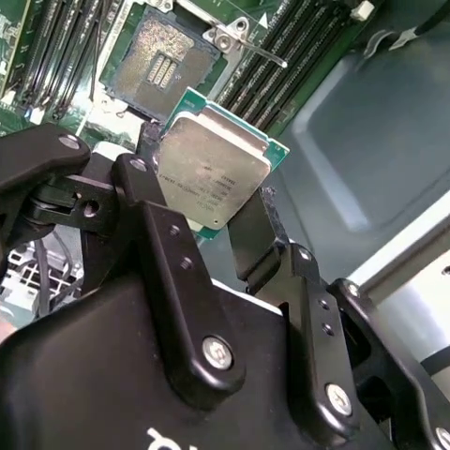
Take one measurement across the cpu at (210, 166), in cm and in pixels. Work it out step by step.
Physical size: about 4.4 cm
Edge pixels: (161, 135), (252, 192)
Apparent size = sqrt((252 - 161)^2 + (192 - 135)^2) = 107 px
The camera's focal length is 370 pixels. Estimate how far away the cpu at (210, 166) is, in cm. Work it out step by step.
Depth = focal length * physical size / apparent size = 370 * 4.4 / 107 = 15.2 cm
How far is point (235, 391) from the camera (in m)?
0.063
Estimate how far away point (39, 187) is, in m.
0.098
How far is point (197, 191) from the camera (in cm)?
15.1
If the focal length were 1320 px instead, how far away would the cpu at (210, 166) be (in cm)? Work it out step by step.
Depth = focal length * physical size / apparent size = 1320 * 4.4 / 107 = 54.3 cm
